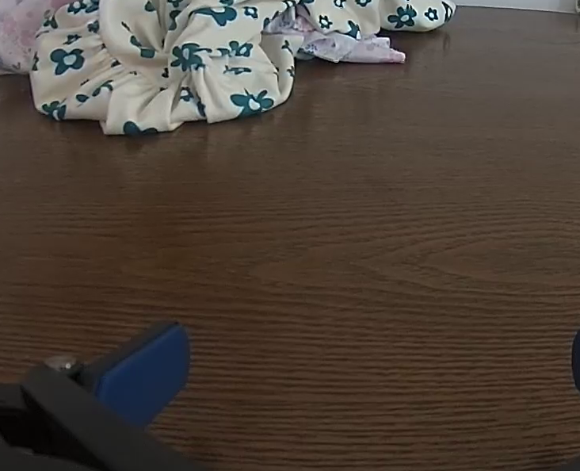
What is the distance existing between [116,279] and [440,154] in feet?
0.605

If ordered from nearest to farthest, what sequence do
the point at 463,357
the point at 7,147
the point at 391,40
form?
the point at 463,357, the point at 7,147, the point at 391,40

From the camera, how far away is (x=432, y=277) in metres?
0.219

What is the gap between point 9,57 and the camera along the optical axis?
0.444m

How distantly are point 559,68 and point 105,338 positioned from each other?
1.415 ft

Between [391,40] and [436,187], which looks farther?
[391,40]

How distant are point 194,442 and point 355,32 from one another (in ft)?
1.280

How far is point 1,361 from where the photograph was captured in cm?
18.8

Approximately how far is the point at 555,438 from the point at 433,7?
0.495 m

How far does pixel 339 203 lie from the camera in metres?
0.271

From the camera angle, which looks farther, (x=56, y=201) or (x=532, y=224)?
(x=56, y=201)

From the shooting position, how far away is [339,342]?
19.3cm

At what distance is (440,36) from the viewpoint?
0.546 meters

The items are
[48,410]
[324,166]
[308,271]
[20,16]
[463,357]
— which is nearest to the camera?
[48,410]

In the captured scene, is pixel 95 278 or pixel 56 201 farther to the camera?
pixel 56 201

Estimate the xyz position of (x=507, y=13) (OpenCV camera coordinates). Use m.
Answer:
(0.270, -0.281, 0.671)

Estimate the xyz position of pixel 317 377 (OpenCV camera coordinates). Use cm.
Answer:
(0.8, 4.4, 18.0)

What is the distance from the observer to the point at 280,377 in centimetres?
18.2

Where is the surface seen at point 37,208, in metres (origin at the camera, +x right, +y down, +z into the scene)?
(-0.128, -0.011, 0.279)

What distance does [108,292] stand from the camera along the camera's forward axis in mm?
221

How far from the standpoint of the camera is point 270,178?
29.7cm

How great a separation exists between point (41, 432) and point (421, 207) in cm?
20.9

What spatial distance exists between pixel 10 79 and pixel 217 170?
0.298 m
